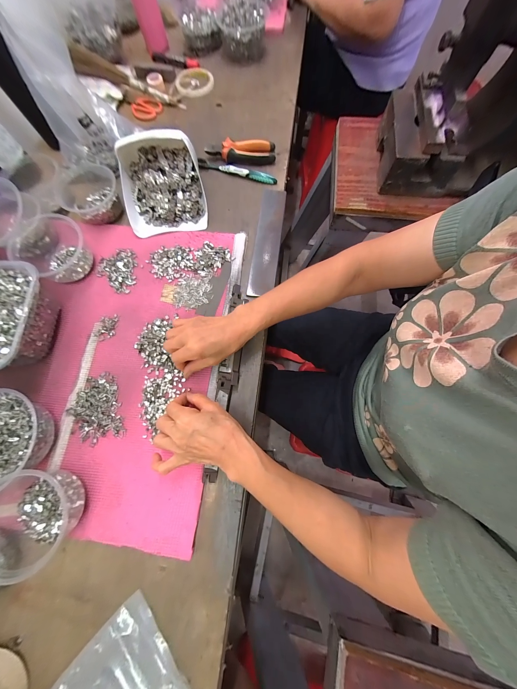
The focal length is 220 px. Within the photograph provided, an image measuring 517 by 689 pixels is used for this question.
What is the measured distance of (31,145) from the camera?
531mm

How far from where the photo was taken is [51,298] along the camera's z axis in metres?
0.400

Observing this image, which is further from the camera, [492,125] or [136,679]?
[492,125]

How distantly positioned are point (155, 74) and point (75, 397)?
80.3 centimetres

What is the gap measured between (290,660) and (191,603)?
56.5 cm

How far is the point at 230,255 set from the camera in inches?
16.61

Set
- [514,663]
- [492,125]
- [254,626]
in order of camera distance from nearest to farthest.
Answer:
[514,663] → [492,125] → [254,626]

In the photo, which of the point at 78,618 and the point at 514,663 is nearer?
the point at 514,663

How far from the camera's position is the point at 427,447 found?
0.750ft

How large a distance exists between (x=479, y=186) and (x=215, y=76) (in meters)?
0.684

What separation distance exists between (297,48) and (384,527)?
3.756 feet

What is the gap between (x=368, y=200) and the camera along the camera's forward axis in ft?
1.671

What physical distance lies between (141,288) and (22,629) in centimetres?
50.2

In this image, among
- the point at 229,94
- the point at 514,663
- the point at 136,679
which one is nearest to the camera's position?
the point at 514,663

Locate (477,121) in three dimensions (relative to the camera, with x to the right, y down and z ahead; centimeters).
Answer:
(40.6, -41.4, 41.7)

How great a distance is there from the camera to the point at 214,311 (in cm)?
40.1

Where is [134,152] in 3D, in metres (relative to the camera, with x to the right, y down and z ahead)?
(-0.247, -0.382, 0.446)

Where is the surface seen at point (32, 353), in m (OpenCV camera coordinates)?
(-0.355, 0.014, 0.352)

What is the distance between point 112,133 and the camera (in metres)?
0.489

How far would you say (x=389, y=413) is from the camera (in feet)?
0.938

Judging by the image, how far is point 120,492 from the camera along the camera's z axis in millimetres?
326

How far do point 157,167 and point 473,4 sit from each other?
0.550m

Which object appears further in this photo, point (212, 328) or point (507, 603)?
point (212, 328)
